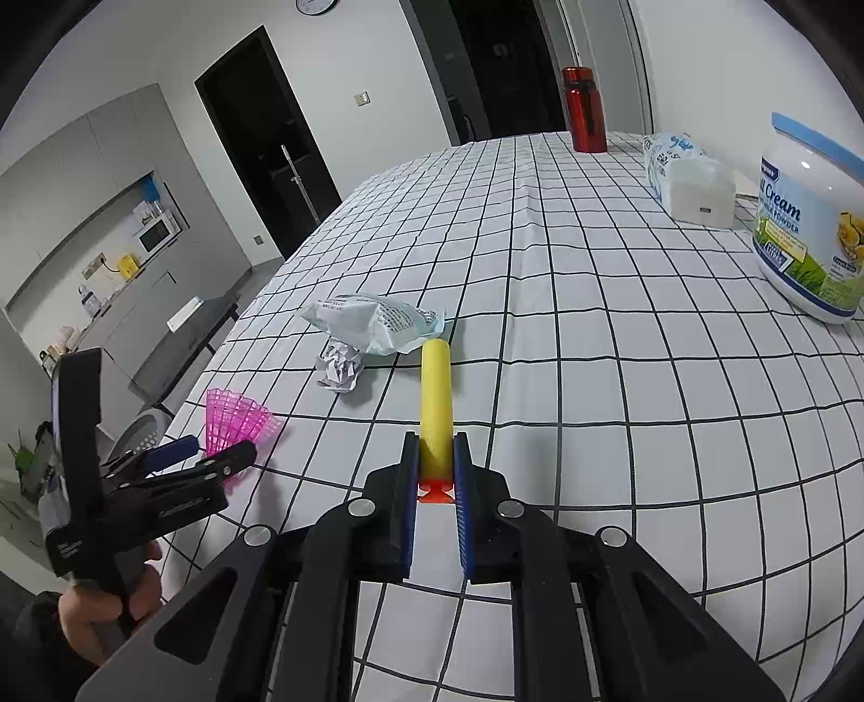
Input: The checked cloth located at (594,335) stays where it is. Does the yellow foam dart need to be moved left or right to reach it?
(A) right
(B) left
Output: A
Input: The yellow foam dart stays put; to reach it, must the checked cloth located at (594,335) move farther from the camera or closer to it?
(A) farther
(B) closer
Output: B
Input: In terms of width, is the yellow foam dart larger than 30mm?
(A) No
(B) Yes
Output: A
